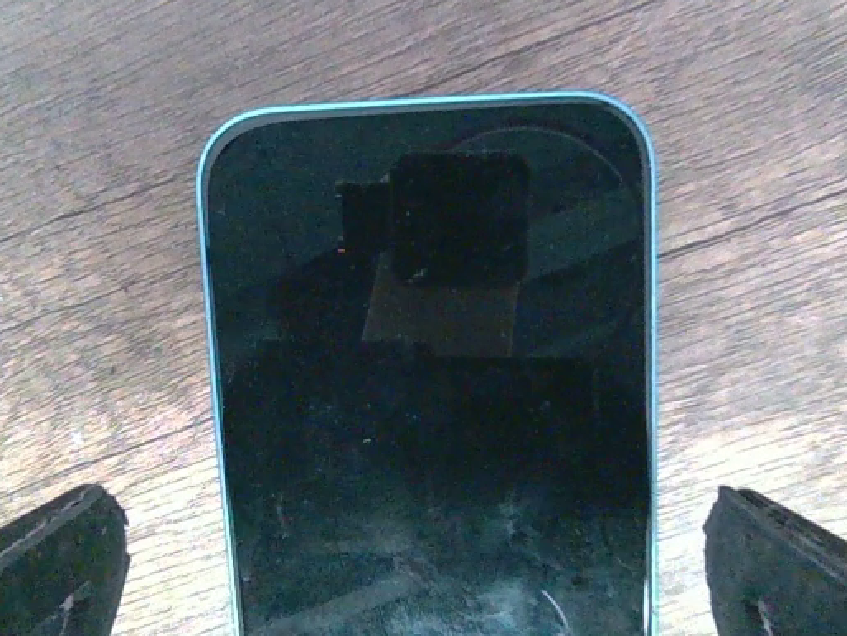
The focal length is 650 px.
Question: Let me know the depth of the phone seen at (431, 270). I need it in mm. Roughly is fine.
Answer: 102 mm

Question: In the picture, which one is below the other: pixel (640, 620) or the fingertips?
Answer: pixel (640, 620)

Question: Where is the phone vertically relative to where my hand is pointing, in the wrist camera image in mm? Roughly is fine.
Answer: 32 mm up

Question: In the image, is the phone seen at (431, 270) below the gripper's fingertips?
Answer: no

